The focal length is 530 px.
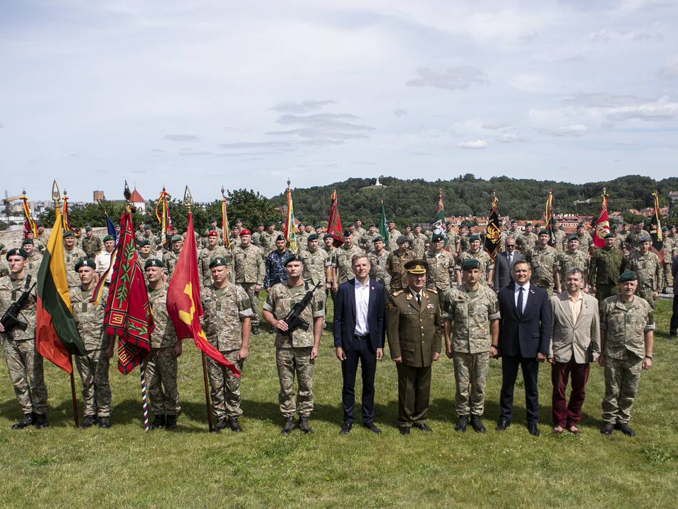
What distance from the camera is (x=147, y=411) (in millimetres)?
7797

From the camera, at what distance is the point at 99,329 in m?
7.37

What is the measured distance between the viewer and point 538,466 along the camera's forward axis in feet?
20.6

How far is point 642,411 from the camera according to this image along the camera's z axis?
8016 millimetres

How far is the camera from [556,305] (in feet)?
23.9

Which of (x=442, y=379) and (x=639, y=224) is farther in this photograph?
(x=639, y=224)

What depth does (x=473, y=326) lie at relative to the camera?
715 centimetres

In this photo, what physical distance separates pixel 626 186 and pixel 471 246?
64.6 m

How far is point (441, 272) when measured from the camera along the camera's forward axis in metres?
13.1

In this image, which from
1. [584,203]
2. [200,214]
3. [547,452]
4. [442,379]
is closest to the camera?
[547,452]

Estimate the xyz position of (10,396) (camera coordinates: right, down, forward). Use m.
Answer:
(-5.58, 2.40, 8.91)

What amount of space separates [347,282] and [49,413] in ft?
16.8

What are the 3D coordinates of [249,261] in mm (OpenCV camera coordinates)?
(-2177, 182, 12909)

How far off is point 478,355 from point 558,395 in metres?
1.21

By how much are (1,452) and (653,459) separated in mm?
8032

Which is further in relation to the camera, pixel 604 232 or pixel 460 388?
pixel 604 232

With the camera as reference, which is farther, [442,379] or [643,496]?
[442,379]

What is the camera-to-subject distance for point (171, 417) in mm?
7498

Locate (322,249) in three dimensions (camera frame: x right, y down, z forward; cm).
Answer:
(-42, -13, 1349)

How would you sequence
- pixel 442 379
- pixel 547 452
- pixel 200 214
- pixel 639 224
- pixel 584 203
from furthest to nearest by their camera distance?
pixel 584 203, pixel 200 214, pixel 639 224, pixel 442 379, pixel 547 452

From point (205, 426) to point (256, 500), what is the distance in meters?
2.26

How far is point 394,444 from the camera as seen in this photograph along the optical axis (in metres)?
6.91

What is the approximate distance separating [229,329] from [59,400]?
378 cm
